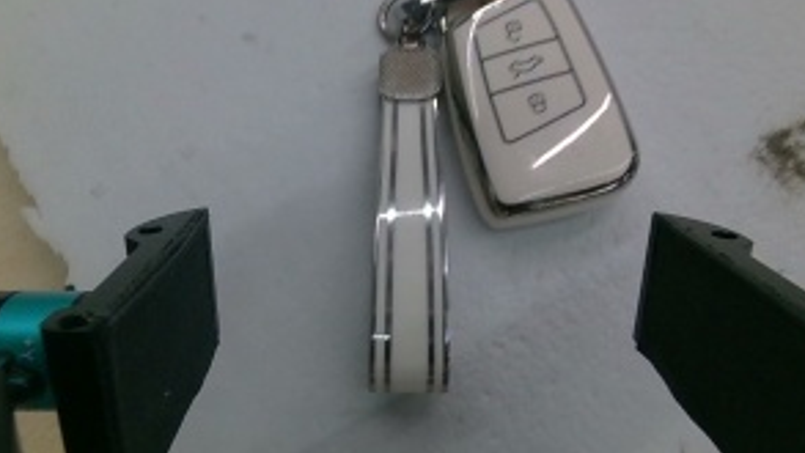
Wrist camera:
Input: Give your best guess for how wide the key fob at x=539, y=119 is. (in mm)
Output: 40 mm
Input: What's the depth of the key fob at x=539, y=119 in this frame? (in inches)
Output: 5.9 in
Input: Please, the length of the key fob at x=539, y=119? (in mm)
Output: 61 mm
